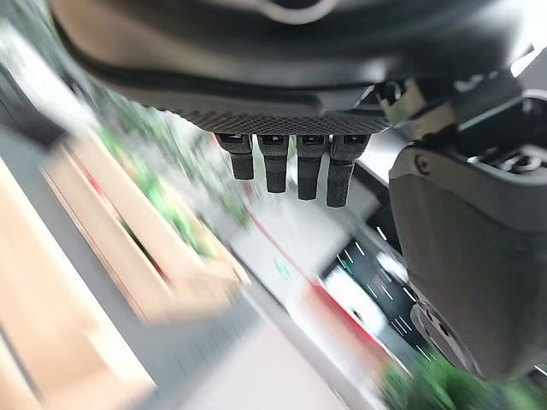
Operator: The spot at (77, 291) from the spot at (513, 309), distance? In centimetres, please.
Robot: ~24.2 centimetres
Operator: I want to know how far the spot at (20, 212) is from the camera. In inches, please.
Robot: ~8.2 inches
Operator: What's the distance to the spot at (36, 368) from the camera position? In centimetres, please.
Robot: ~16.8 centimetres
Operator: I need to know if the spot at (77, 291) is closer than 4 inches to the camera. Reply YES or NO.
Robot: NO
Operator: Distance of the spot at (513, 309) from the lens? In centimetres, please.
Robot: ~6.1 centimetres
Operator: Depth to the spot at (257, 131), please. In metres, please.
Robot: ~0.091 metres
